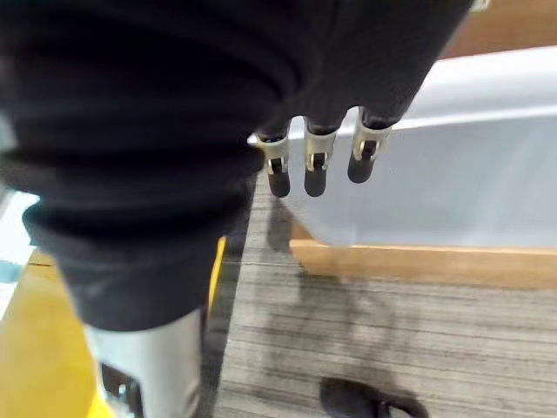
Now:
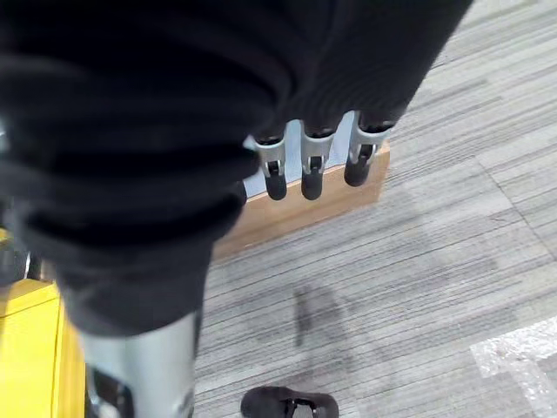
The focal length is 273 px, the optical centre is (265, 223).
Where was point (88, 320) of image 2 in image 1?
on the gripper
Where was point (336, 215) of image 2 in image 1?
[523, 295]
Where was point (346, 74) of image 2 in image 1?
on the gripper
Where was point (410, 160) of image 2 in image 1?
out of view
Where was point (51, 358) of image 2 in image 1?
hidden
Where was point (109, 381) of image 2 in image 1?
on the gripper
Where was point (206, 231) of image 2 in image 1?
on the gripper
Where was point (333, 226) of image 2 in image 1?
[516, 310]
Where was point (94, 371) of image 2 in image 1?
on the gripper
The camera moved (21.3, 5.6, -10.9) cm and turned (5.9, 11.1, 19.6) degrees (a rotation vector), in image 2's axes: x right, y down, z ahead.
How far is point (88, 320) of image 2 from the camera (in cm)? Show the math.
In image 1: it moves with the camera, so can't triangulate
Depth by eye ≈ 6.9 cm
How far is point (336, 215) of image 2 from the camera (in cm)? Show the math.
In image 1: (523, 295)
Lens distortion: small
Without the rotation = (523, 295) rotated by (-5.9, -11.1, -19.6) degrees = (453, 241)
Shift in x = 453 − 336 = 117 px
Pixels from centre = 453 − 265 = 188 px
Depth = (focal length × move right − pixels from centre × move ahead) ÷ shift = (273 × 21.3 − 188 × (-10.9)) ÷ 117 = (5814.9 − (-2049.2)) ÷ 117 = 7864.1 ÷ 117 = 67.2 cm
